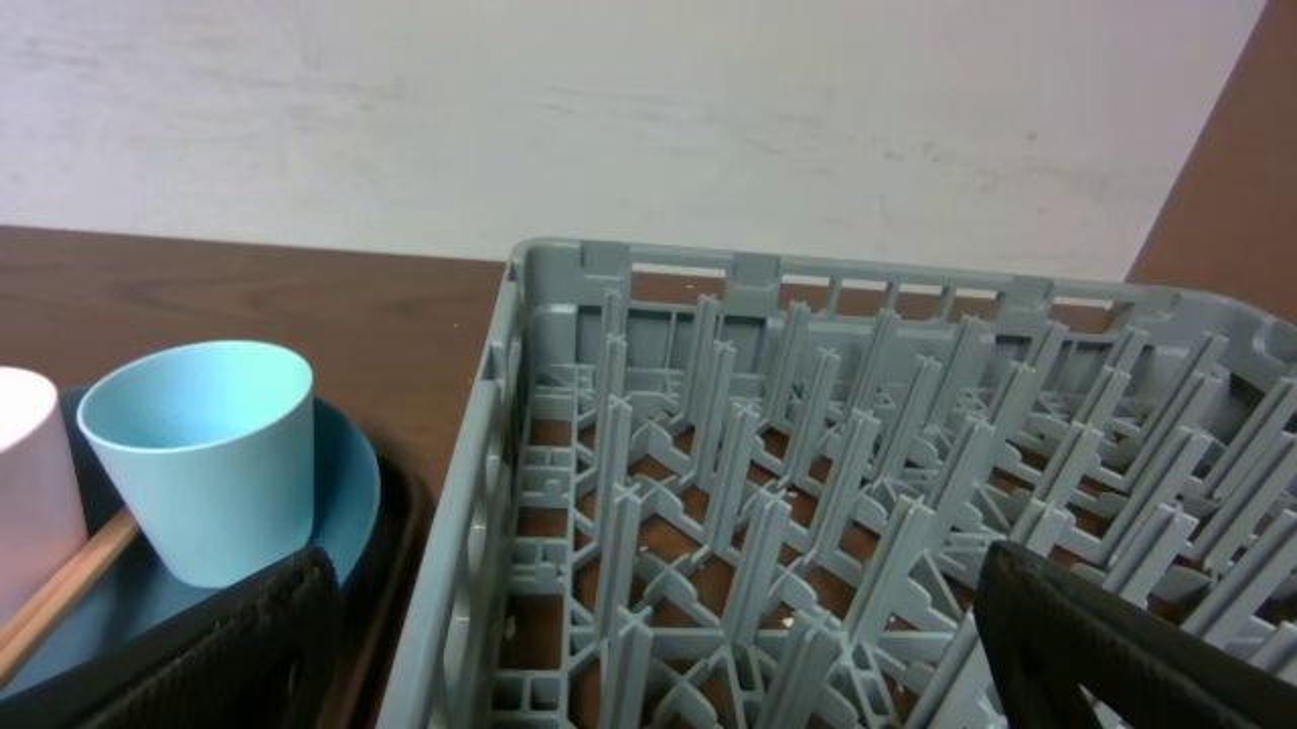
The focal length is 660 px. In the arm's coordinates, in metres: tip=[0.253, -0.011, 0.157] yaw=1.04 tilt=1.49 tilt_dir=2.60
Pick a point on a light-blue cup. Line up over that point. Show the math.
Light-blue cup: pixel (203, 456)
Where the gripper would land: below the image
Gap right in the image ≈ -0.146 m
Gap up in the image ≈ 0.114 m
Image right, in the arm's axes = (cos(yaw), sin(yaw)) = (cos(1.04), sin(1.04)) = (0.506, 0.862)
Image up, in the arm's axes = (-sin(yaw), cos(yaw)) = (-0.862, 0.506)
Move = gap right * image right + gap up * image up = -0.146 * (0.506, 0.862) + 0.114 * (-0.862, 0.506) = (-0.172, -0.068) m
New position = tip + move = (0.253, -0.011) + (-0.172, -0.068) = (0.081, -0.079) m
Length of the move = sqrt((-0.172)^2 + (-0.068)^2) = 0.185 m
Already lined up (within 0.02 m)? 0.185 >= 0.02, so no
